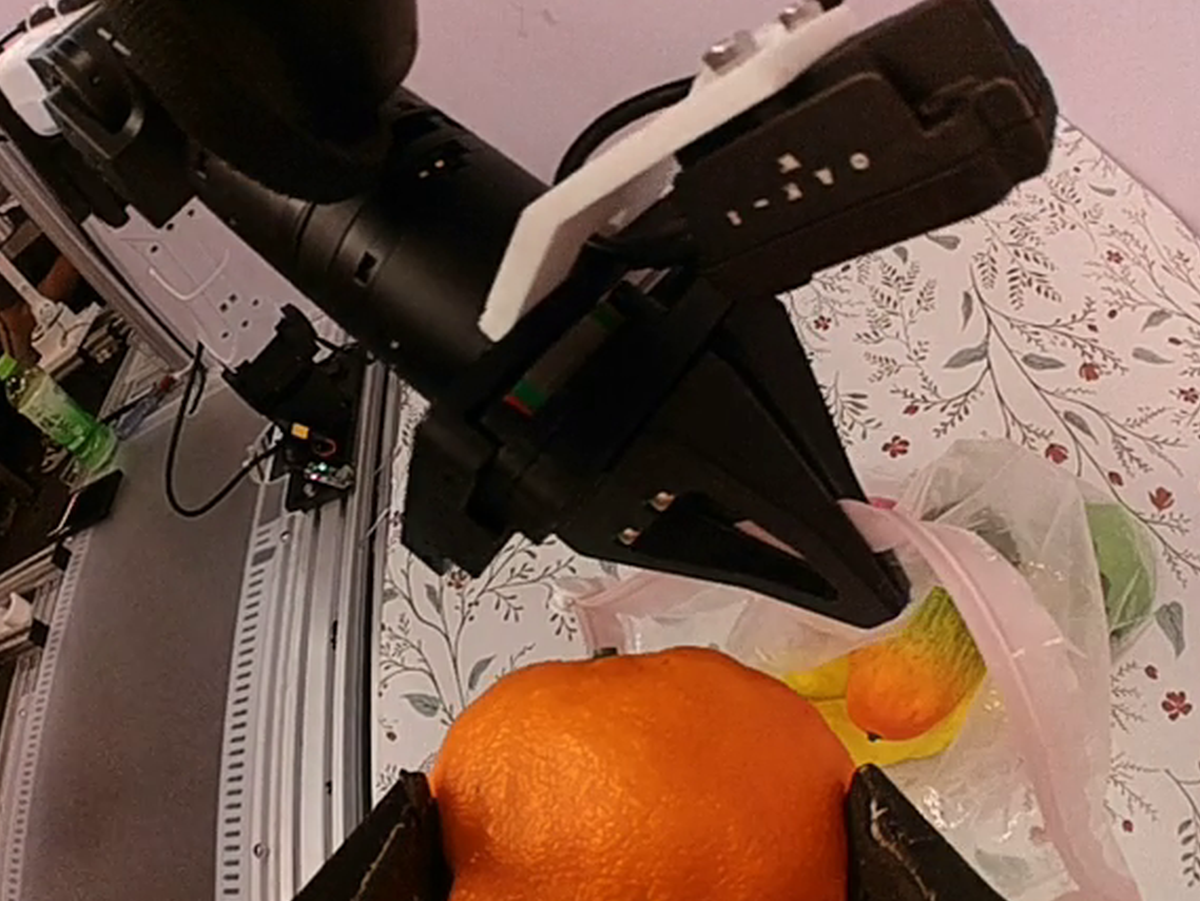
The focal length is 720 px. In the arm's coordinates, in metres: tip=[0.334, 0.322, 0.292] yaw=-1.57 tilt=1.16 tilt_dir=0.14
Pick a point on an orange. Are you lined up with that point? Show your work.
Orange: at (635, 802)
Where the gripper would land if lowered straight down: (640, 806)
Gap right in the picture ≈ 0.006 m
Gap up in the picture ≈ -0.004 m
Picture right, in the arm's axes = (cos(yaw), sin(yaw)) = (cos(-1.57), sin(-1.57)) = (0.001, -1.000)
Picture up, in the arm's axes = (-sin(yaw), cos(yaw)) = (1.000, 0.001)
Move = gap right × picture right + gap up × picture up = 0.006 × (0.001, -1.000) + (-0.004) × (1.000, 0.001) = (-0.004, -0.006) m
Target = tip + move = (0.334, 0.322) + (-0.004, -0.006) = (0.330, 0.316) m
Length of the move = √((-0.004)² + (-0.006)²) = 0.007 m
Lined up (within 0.02 m)? 0.007 < 0.02, so yes
